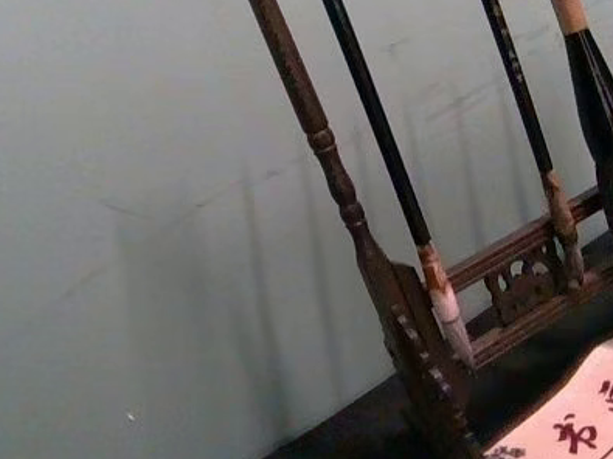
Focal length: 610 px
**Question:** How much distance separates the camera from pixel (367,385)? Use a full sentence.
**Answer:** The distance between the camera and pixel (367,385) comes out to 16.1 inches.

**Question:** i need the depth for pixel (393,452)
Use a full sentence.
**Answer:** The camera is separated from pixel (393,452) by 12.9 inches.

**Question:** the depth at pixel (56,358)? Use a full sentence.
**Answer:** The distance between the lens and pixel (56,358) is 13.9 inches.

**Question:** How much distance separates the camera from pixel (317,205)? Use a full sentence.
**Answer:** Looking through the camera, pixel (317,205) is about 14.9 inches away.

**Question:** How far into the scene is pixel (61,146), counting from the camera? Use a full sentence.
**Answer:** From the lens, pixel (61,146) is about 13.2 inches away.

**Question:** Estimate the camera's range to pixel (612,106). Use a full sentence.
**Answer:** Pixel (612,106) lies at roughly 10.8 inches from the camera.

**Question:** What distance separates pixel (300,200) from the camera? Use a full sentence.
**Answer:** The distance from the camera to pixel (300,200) is 14.8 inches.

